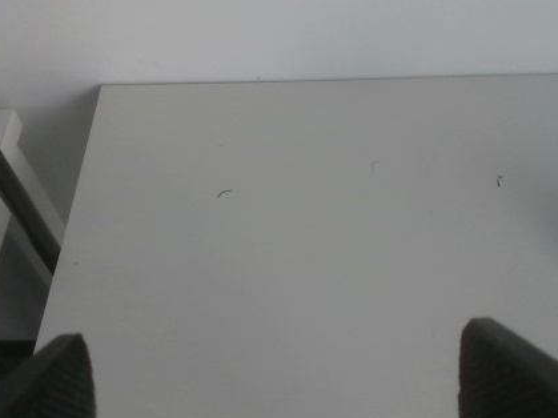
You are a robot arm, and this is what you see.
The spot at pixel (553, 372) sits 9.3 centimetres from the camera.
In this image, the depth of the spot at pixel (433, 354) is roughly 46.0 centimetres.
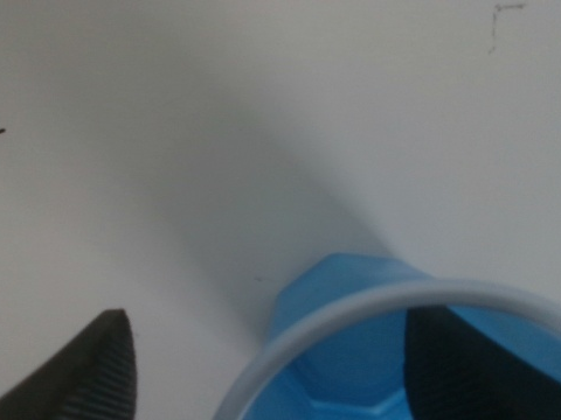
The spot at pixel (96, 372) sits 9.4 centimetres from the camera.
In this image, the depth of the spot at pixel (188, 246) is roughly 15.0 centimetres.
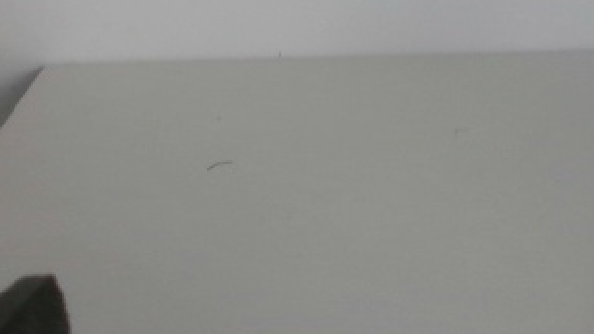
The spot at pixel (31, 66) sits 65.4 centimetres from the camera.
In this image, the depth of the spot at pixel (0, 91) is roughly 66.5 centimetres.
